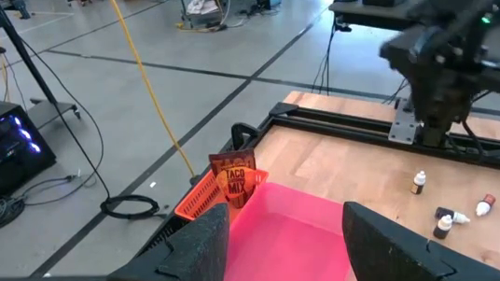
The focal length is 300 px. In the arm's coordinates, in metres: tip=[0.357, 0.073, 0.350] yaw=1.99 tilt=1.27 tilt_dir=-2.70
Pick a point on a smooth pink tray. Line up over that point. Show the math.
Smooth pink tray: pixel (287, 262)
Going straight down, the gripper lands: below the picture
Error right in the picture ≈ 0.010 m
Error up in the picture ≈ 0.210 m
Picture right, in the arm's axes = (cos(yaw), sin(yaw)) = (cos(1.99), sin(1.99)) = (-0.407, 0.913)
Picture up, in the arm's axes = (-sin(yaw), cos(yaw)) = (-0.913, -0.407)
Move = error right × picture right + error up × picture up = 0.010 × (-0.407, 0.913) + 0.210 × (-0.913, -0.407) = (-0.196, -0.076) m
Target = tip + move = (0.357, 0.073) + (-0.196, -0.076) = (0.161, -0.003) m
Distance to move = √((-0.196)² + (-0.076)²) = 0.210 m
Lined up already (within 0.02 m)? 0.210 ≥ 0.02, so no
